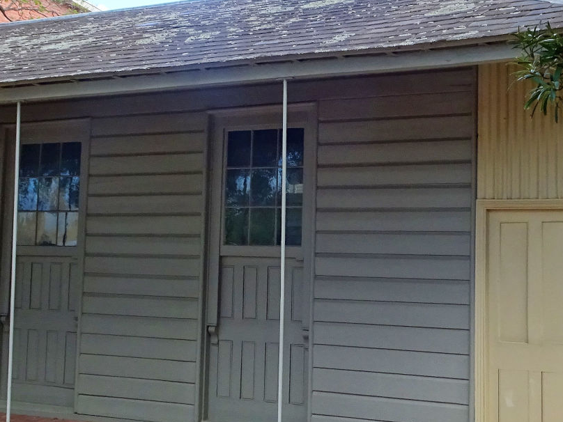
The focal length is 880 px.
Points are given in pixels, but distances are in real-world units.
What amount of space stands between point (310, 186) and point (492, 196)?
1.58m

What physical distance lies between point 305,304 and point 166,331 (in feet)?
4.54

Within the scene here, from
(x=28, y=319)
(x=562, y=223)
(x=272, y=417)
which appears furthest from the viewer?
(x=28, y=319)

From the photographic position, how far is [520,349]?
6309mm

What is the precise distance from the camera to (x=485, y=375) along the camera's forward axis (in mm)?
6409

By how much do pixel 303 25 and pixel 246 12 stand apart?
150 centimetres

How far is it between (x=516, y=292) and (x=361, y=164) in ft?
5.27

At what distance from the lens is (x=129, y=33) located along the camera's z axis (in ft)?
29.5

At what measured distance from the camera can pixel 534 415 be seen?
623 cm

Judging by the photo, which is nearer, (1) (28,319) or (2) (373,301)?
(2) (373,301)

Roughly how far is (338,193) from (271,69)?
1425 mm

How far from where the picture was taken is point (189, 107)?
795cm

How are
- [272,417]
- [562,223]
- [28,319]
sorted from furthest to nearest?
[28,319] → [272,417] → [562,223]

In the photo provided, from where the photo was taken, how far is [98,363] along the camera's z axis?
8.28 m

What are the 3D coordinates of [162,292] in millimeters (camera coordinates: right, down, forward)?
(-1050, 728, 7975)

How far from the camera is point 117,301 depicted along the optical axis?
8237 mm

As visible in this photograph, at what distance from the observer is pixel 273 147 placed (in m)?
7.64

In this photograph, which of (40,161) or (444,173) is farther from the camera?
(40,161)

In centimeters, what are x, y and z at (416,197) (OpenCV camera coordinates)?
(106, -11, 677)

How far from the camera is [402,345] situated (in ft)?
22.1

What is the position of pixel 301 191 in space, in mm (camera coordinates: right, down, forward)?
(177, -171, 7426)

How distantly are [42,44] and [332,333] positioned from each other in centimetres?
478

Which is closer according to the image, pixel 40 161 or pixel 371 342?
pixel 371 342
